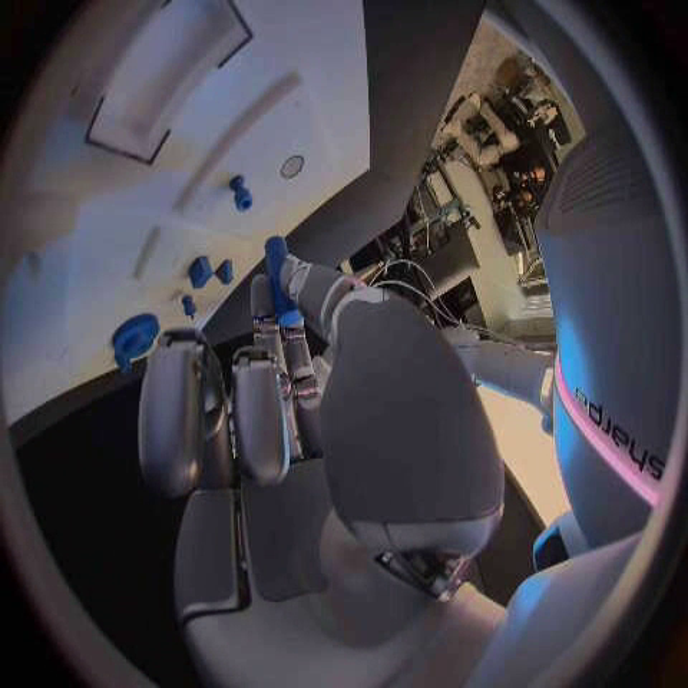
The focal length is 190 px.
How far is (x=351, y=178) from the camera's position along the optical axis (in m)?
0.215

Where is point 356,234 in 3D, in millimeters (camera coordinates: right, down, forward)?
(43, -217, 448)

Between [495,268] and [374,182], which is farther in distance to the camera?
[495,268]

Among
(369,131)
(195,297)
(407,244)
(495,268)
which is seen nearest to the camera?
(369,131)

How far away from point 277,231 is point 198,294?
12.2 centimetres

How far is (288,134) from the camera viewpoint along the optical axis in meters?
0.107

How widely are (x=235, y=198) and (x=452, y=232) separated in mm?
1598

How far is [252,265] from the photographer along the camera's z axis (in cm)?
25.7

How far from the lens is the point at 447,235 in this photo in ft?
4.152

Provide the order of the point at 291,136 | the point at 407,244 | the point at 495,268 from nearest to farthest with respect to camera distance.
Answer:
1. the point at 291,136
2. the point at 407,244
3. the point at 495,268

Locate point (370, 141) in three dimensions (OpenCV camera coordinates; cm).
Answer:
(3.5, -17.8, 16.6)

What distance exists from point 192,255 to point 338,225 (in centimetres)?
26.4

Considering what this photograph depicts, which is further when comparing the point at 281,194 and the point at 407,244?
the point at 407,244

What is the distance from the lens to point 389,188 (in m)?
0.309

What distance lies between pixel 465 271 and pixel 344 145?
1.477m

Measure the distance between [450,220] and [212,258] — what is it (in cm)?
167.1

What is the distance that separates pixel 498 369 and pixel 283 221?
0.448 metres

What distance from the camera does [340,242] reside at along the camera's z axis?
17.15 inches

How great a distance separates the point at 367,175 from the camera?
0.232m

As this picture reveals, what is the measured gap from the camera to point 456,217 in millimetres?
1253

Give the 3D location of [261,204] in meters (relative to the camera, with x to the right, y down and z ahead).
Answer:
(-0.073, -0.106, 0.157)

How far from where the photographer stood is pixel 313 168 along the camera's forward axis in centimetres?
15.8

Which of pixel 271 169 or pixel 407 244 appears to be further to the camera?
pixel 407 244
